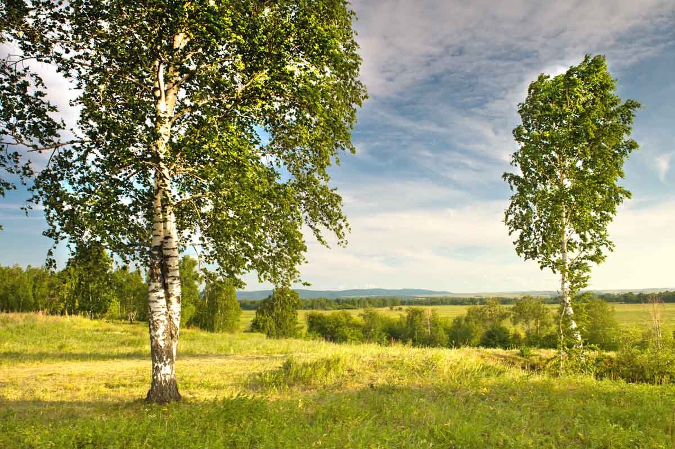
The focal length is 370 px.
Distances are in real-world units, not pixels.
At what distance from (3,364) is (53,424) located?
1294 centimetres

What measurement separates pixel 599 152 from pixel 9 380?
2533 cm

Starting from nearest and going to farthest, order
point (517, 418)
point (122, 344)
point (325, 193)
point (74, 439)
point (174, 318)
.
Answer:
point (74, 439), point (517, 418), point (174, 318), point (325, 193), point (122, 344)

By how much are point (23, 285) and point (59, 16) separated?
260 feet

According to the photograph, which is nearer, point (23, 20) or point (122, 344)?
point (23, 20)

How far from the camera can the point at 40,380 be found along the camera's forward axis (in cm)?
1319

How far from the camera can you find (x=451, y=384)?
10898 millimetres

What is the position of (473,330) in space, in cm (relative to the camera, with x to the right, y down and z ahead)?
(2741, 2125, 7531)

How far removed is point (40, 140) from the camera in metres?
9.34

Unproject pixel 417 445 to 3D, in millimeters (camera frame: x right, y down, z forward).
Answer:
(1318, 3645, 6164)

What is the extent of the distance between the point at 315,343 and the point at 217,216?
64.9ft

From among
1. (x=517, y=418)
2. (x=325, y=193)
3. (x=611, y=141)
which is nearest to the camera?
(x=517, y=418)

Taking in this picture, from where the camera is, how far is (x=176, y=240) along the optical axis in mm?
10195

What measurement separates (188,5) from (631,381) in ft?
56.5

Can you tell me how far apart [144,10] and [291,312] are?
5263 cm

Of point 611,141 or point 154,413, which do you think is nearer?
point 154,413

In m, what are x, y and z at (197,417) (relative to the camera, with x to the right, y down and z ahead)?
(-2.72, 3.77, 7.30)

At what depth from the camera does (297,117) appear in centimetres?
1017

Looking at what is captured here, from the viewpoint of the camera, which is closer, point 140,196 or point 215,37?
point 215,37

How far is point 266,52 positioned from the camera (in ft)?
29.3

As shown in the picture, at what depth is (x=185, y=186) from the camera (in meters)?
11.1

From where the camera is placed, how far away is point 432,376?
1200cm

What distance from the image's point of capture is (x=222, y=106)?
930 cm
